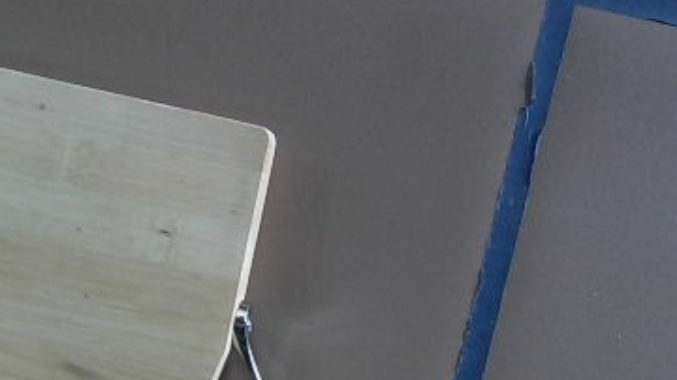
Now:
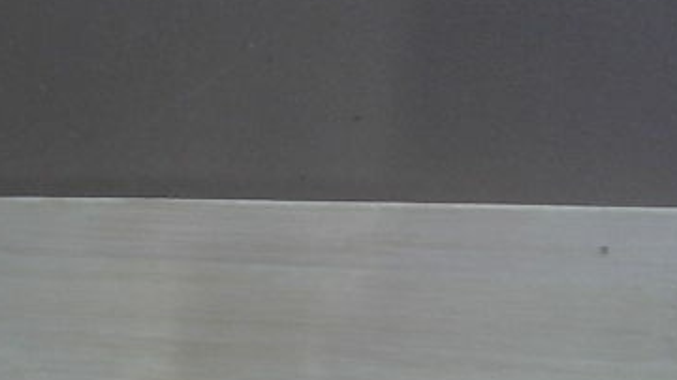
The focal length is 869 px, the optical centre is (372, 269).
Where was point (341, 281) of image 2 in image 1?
out of view
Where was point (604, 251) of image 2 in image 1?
[42, 107]
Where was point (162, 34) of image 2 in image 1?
out of view
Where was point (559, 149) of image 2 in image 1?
[38, 36]
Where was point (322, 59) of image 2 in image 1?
out of view
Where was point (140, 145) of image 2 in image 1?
out of view
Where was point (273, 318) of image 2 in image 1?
out of view
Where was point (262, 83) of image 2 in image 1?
out of view
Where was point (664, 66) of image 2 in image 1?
out of view
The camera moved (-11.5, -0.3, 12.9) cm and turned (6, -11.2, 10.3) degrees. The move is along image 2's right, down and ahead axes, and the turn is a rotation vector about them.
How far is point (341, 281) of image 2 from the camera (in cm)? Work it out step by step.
Match in image 1: out of view, so can't triangulate
Depth ≈ 21.6 cm
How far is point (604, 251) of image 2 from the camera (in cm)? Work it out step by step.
Match in image 1: (42, 107)
Lens distortion: small
Without the rotation = (42, 107) rotated by (-6, 11.2, -10.3) degrees = (213, 248)
Shift in x = 213 − 604 = -391 px
Pixels from centre = 213 − 372 = -159 px
Depth = (focal length × move right − pixels from centre × move ahead) / shift = (869 × (-11.5) − (-159) × 12.9) / (-391) = (-9993.5 − (-2051.1)) / (-391) = -7942.4 / (-391) = 20.3 cm
